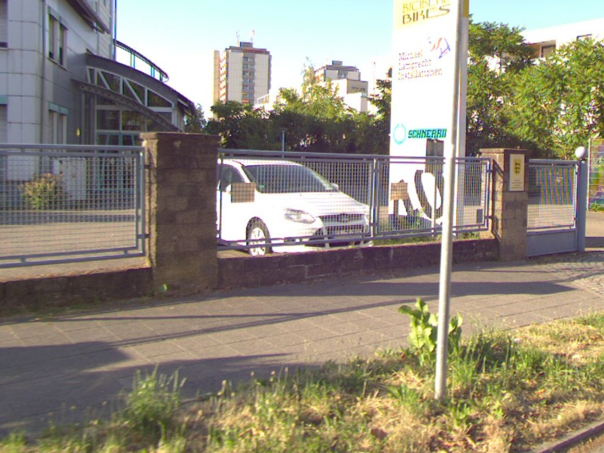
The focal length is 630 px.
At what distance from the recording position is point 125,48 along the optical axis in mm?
71746

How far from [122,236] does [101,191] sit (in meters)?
0.47

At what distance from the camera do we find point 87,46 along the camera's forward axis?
94.6 ft

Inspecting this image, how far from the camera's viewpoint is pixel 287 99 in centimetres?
5460

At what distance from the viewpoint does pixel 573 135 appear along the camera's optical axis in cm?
2459

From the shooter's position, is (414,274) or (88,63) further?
(88,63)

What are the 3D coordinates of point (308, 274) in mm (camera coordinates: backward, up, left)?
(-7194, -516, -88)

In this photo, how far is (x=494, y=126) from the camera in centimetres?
3040

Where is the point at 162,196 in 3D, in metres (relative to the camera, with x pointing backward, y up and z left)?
(-6.21, 0.29, 1.33)

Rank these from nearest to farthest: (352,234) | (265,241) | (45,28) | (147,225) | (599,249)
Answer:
(147,225) < (265,241) < (352,234) < (599,249) < (45,28)

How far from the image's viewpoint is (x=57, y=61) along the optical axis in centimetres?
2317

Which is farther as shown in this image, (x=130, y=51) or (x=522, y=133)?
(x=130, y=51)

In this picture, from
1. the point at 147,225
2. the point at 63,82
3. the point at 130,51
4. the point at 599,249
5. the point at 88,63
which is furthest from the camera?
the point at 130,51

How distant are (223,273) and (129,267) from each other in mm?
916

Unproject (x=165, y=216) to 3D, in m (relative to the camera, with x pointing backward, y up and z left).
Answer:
(-6.24, 0.10, 1.30)

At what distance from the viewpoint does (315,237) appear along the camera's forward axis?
7.44m

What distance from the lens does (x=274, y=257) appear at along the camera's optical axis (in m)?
6.99

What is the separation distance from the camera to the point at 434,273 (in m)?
7.83

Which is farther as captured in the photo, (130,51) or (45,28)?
(130,51)

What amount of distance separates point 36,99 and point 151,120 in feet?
21.8

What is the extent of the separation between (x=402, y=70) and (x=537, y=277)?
5099 mm

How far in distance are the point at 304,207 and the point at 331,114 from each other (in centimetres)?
4092

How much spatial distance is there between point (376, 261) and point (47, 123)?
59.9ft
